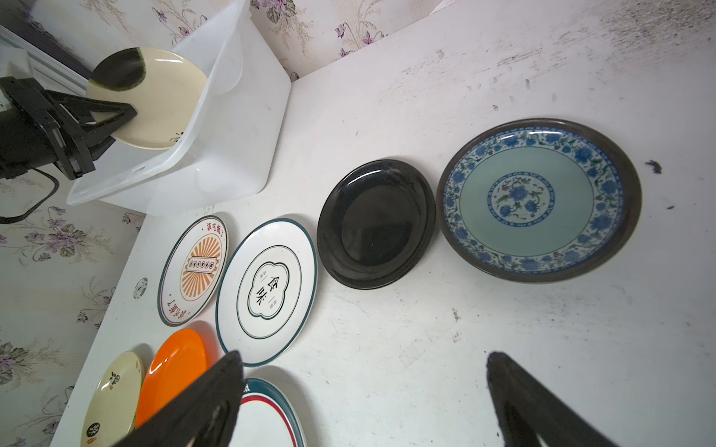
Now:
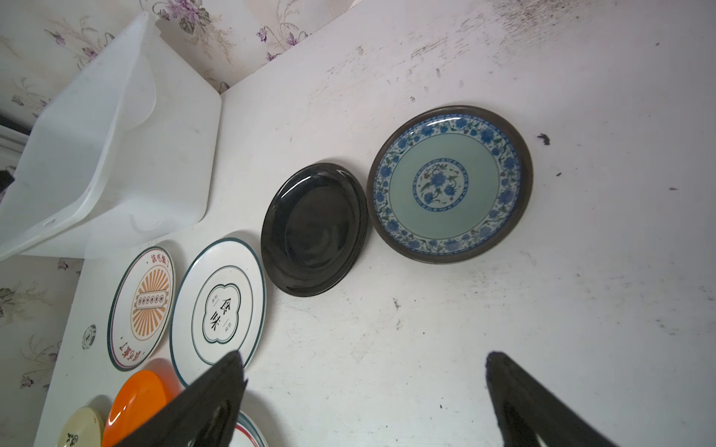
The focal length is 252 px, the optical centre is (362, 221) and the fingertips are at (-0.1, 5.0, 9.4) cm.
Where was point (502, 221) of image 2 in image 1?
[594, 248]
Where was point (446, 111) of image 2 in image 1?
[537, 123]
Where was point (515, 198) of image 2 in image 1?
[613, 226]
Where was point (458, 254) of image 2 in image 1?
[537, 275]
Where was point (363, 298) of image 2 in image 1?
[418, 302]
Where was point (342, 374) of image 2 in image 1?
[387, 375]
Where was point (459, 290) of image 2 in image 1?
[531, 314]
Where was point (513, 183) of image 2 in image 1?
[612, 209]
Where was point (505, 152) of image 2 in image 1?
[605, 175]
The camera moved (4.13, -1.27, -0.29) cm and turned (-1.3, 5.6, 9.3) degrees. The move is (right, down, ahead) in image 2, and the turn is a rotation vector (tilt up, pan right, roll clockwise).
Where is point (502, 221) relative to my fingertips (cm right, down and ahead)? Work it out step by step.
In image 1: (594, 248)
Lens distortion: small
Corrected for the turn = (594, 248) rotated by (1.3, -5.6, -9.3) degrees = (553, 207)
Parallax in x = 553 - 502 = 51 px
Pixels from centre = 553 - 362 = 191 px
Depth = (focal length * move right - pixels from centre * move ahead) / parallax = (252 * 4.13 - 191 * (-0.29)) / 51 = (1040.76 - (-55.39)) / 51 = 1096.15 / 51 = 21.5 cm
Right of the camera = (x - centre x) * depth / focal length = (502 - 362) * 21.5 / 252 = 11.9 cm
Down from the camera = (y - centre y) * depth / focal length = (221 - 221) * 21.5 / 252 = 0.0 cm
Offset = (right, down, depth) - fingertips = (11.9, 0.0, 21.5) - (-0.1, 5.0, 9.4) = (12.0, -5.0, 12.1) cm
Between the fingers? no
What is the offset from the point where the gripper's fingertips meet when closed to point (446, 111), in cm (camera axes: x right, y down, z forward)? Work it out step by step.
In image 1: (537, 123)
Lens distortion: small
Corrected for the turn = (537, 123) rotated by (1.3, -5.6, -9.3) degrees = (487, 98)
Parallax in x = 487 - 446 = 41 px
Pixels from centre = 487 - 362 = 125 px
Depth = (focal length * move right - pixels from centre * move ahead) / parallax = (252 * 4.13 - 125 * (-0.29)) / 41 = (1040.76 - (-36.25)) / 41 = 1077.01 / 41 = 26.3 cm
Right of the camera ~ 8.8 cm
Down from the camera ~ -10.8 cm
Offset = (right, down, depth) - fingertips = (8.8, -10.8, 26.3) - (-0.1, 5.0, 9.4) = (8.9, -15.8, 16.9) cm
Between the fingers? no
